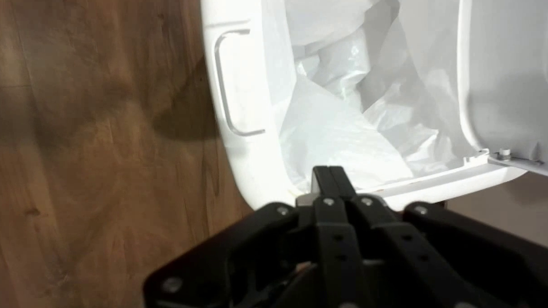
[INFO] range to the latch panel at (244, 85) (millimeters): 288
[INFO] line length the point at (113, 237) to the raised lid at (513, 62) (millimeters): 923
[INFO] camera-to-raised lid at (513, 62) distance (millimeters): 339
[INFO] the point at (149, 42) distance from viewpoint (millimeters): 795
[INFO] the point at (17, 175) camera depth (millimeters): 802
